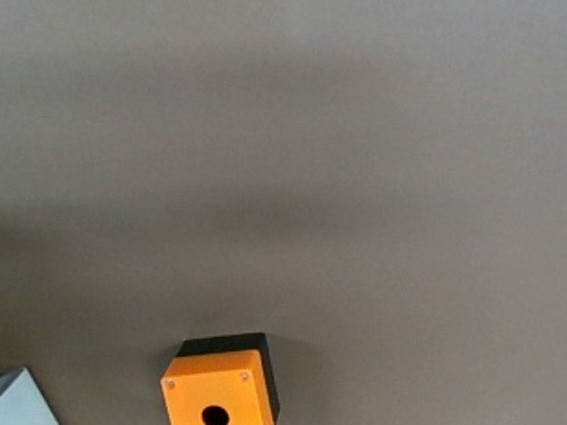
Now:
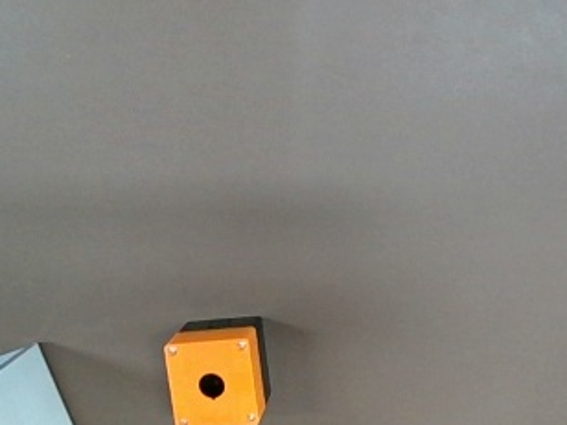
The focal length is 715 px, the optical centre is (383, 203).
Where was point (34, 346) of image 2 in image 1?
[22, 371]
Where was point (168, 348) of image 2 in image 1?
[165, 380]
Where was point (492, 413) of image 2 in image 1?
[516, 421]
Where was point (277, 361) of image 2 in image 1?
[284, 378]
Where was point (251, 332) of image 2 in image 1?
[254, 357]
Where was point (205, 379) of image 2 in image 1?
[207, 411]
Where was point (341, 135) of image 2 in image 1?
[342, 135]
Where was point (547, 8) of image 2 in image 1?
out of view
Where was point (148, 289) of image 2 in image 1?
[139, 309]
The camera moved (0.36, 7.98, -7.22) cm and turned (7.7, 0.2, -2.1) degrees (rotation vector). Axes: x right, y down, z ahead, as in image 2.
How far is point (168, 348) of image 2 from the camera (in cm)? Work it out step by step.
In image 1: (165, 380)
Lens distortion: small
Without the rotation = (165, 380) rotated by (-7.7, -0.2, 2.1) degrees = (144, 478)
Shift in y = 478 - 348 = 130 px
Pixels from centre = 478 - 203 = 275 px
Depth = (focal length · move down - pixels from centre · move ahead) / shift = (715 · 7.98 - 275 · (-7.22)) / 130 = (5705.7 - (-1985.5)) / 130 = 7691.2 / 130 = 59.2 cm
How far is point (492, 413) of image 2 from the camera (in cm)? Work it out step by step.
In image 1: (516, 421)
Lens distortion: small
Without the rotation = (516, 421) rotated by (-7.7, -0.2, 2.1) degrees = (510, 536)
Shift in y = 536 - 413 = 123 px
Pixels from centre = 536 - 203 = 333 px
Depth = (focal length · move down - pixels from centre · move ahead) / shift = (715 · 7.98 - 333 · (-7.22)) / 123 = (5705.7 - (-2404.26)) / 123 = 8109.96 / 123 = 65.9 cm
